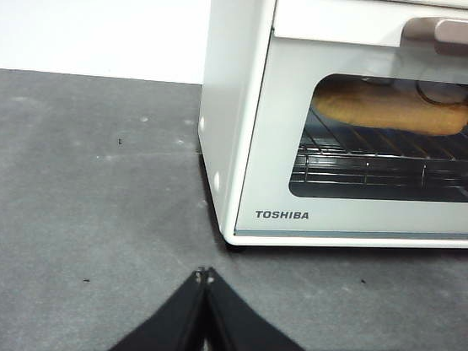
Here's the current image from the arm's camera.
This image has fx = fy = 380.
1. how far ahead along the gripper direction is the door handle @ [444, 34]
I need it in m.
0.105 metres
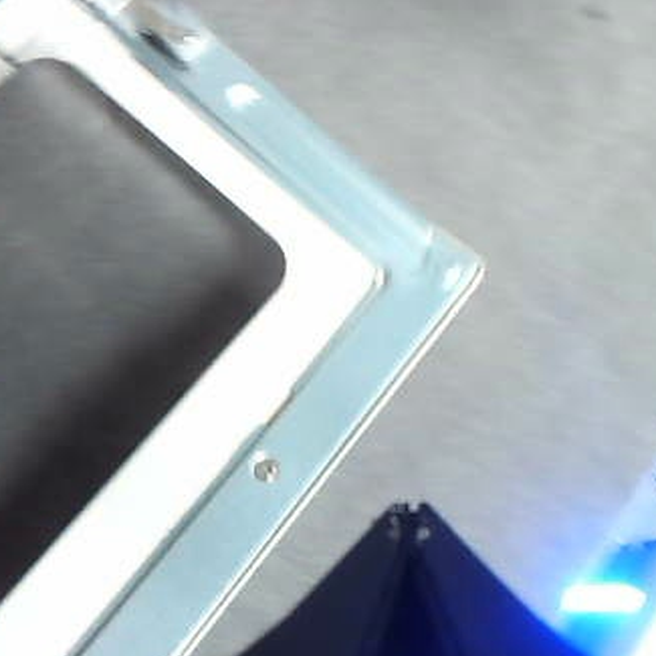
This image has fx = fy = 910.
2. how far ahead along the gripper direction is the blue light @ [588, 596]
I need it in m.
0.165 metres
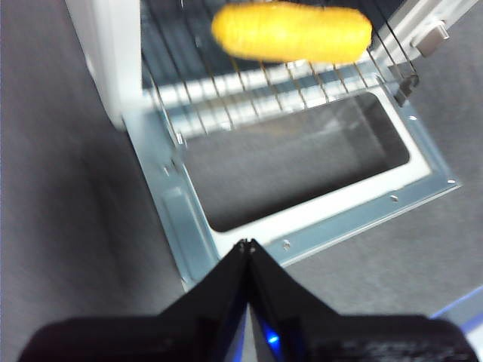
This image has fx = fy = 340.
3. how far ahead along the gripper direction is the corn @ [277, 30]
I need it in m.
0.166 metres
